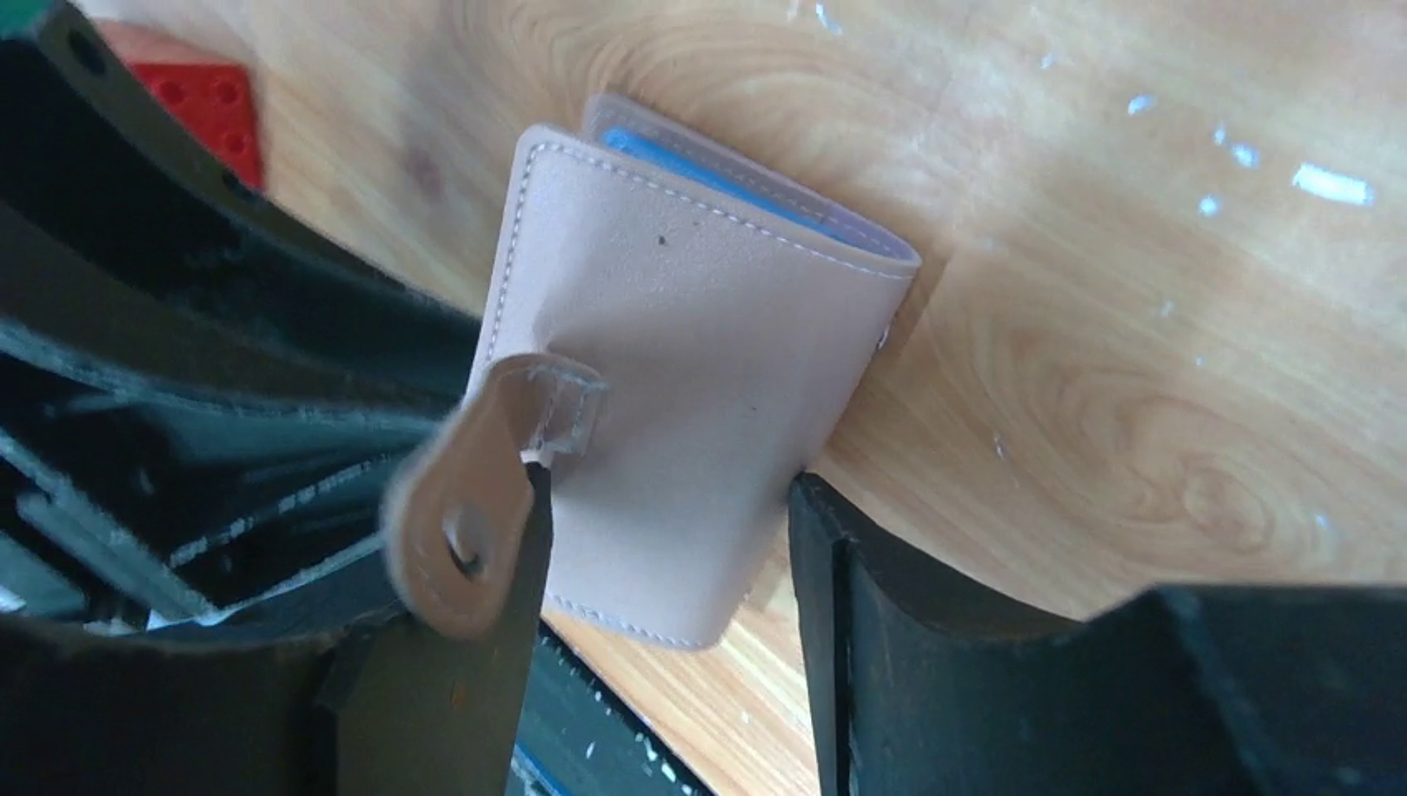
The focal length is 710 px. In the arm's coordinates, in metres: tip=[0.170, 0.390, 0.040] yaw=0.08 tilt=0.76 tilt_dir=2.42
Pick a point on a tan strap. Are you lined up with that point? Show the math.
Tan strap: at (462, 490)
Spot straight below the gripper: (667, 480)
Gap right in the picture ≈ 0.003 m
Gap up in the picture ≈ 0.022 m
Picture right, in the arm's axes = (cos(yaw), sin(yaw)) = (cos(0.08), sin(0.08)) = (0.997, 0.080)
Picture up, in the arm's axes = (-sin(yaw), cos(yaw)) = (-0.080, 0.997)
Move = gap right · picture right + gap up · picture up = 0.003 · (0.997, 0.080) + 0.022 · (-0.080, 0.997) = (0.001, 0.022) m
New position = tip + move = (0.170, 0.390) + (0.001, 0.022) = (0.171, 0.412) m
Distance to move = √(0.001² + 0.022²) = 0.022 m
Lined up (within 0.02 m)? 0.022 ≥ 0.02, so no
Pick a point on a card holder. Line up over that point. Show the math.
Card holder: at (696, 291)
Spot straight below the gripper: (667, 480)
Gap right in the picture ≈ 0.009 m
Gap up in the picture ≈ 0.041 m
Picture right, in the arm's axes = (cos(yaw), sin(yaw)) = (cos(0.08), sin(0.08)) = (0.997, 0.080)
Picture up, in the arm's axes = (-sin(yaw), cos(yaw)) = (-0.080, 0.997)
Move = gap right · picture right + gap up · picture up = 0.009 · (0.997, 0.080) + 0.041 · (-0.080, 0.997) = (0.006, 0.042) m
New position = tip + move = (0.170, 0.390) + (0.006, 0.042) = (0.176, 0.432) m
Distance to move = √(0.006² + 0.042²) = 0.042 m
Already lined up (within 0.02 m)? 0.042 ≥ 0.02, so no
